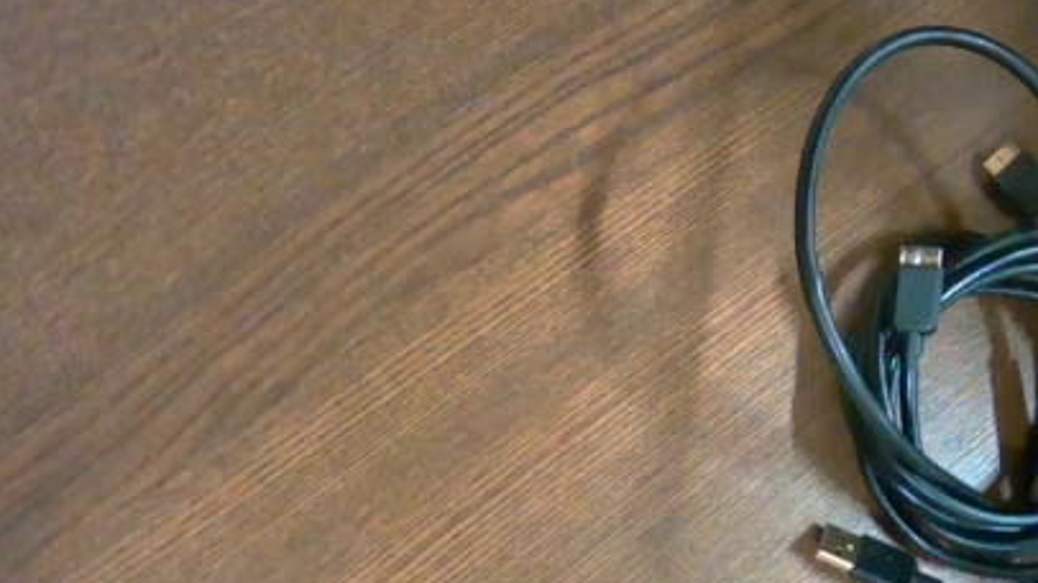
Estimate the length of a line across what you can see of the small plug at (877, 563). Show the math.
True size ≈ 3.2 cm
Opposite edges: (820, 543), (913, 577)
Size in pixels = sqrt((913 - 820)^2 + (577 - 543)^2) = 99 px
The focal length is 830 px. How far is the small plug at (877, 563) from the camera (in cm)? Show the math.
Depth = focal length * true size / size in pixels = 830 * 3.2 / 99 = 26.8 cm
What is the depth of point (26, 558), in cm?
23.1
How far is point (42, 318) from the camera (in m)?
0.240
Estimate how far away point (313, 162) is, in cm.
26.1
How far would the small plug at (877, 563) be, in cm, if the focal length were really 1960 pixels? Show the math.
Depth = focal length * true size / size in pixels = 1960 * 3.2 / 99 = 63.4 cm
